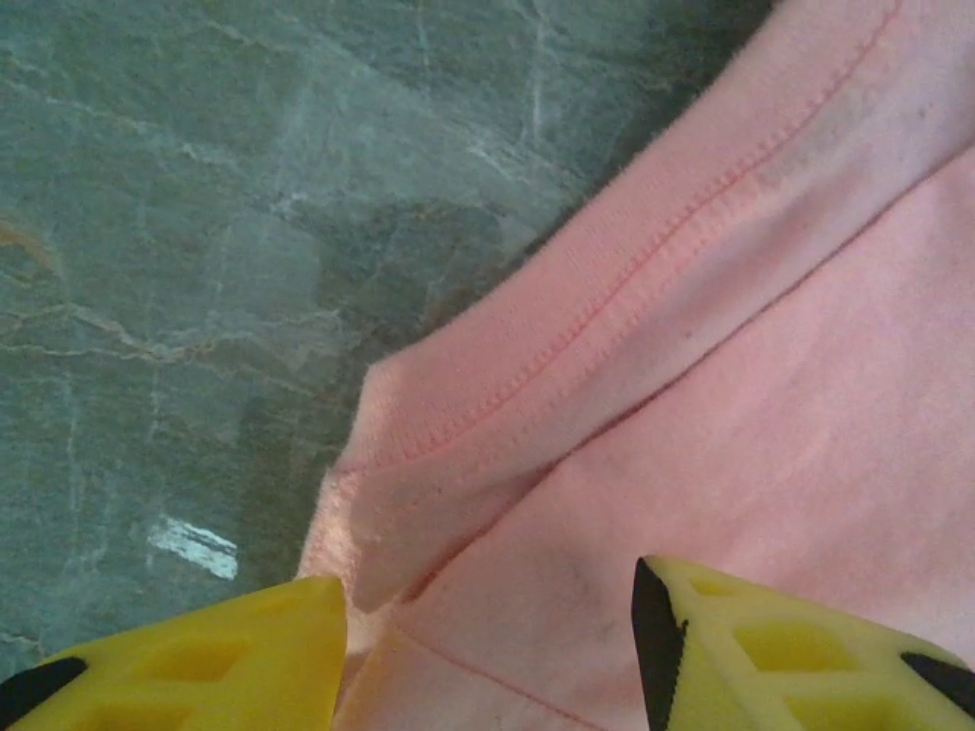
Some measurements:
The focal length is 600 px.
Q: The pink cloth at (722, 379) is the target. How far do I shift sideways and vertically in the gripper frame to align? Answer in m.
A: Right 0.039 metres, then up 0.026 metres
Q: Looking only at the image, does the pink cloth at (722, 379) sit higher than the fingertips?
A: Yes
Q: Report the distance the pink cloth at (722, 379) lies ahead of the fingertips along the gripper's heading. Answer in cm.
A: 2.1 centimetres
